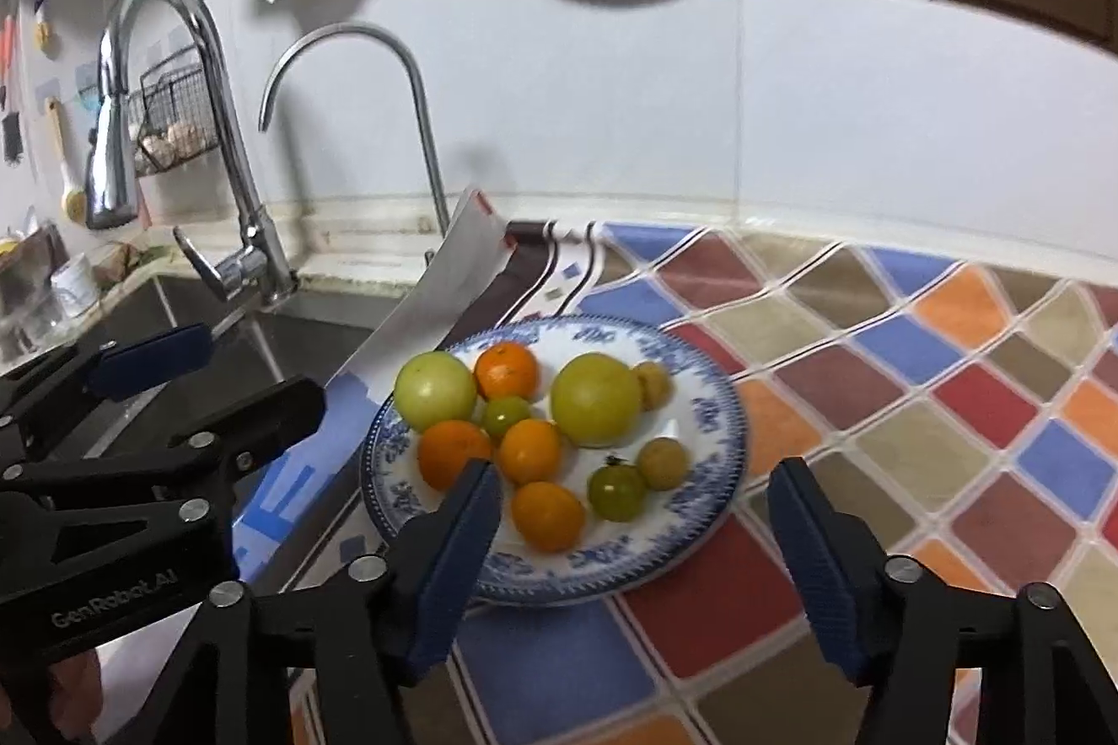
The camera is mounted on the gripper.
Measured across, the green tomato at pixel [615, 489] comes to 0.027 m.
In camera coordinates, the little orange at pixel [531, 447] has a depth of 0.252 m.
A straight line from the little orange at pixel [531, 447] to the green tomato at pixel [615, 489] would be 0.048 m long.
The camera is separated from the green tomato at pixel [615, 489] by 0.236 m.
